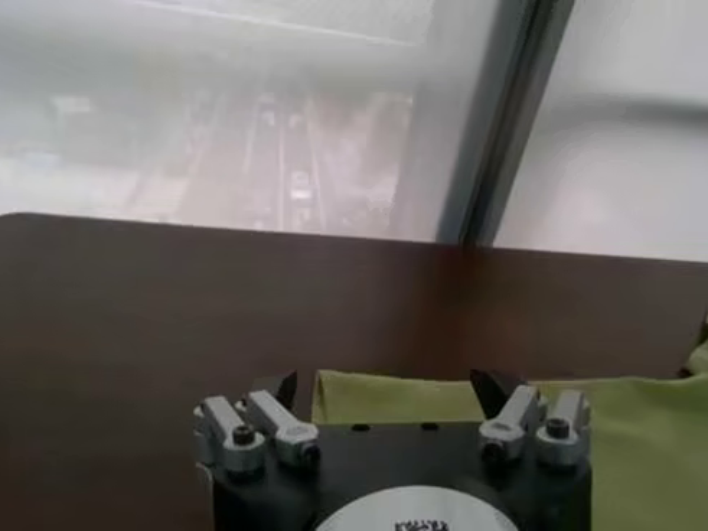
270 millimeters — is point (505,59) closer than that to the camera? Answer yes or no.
No.

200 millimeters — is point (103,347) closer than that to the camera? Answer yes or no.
No.

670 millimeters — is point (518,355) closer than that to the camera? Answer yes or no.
Yes.

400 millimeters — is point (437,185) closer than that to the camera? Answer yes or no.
No.

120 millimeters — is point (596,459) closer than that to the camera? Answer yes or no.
No.

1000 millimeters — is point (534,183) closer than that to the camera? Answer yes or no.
Yes.

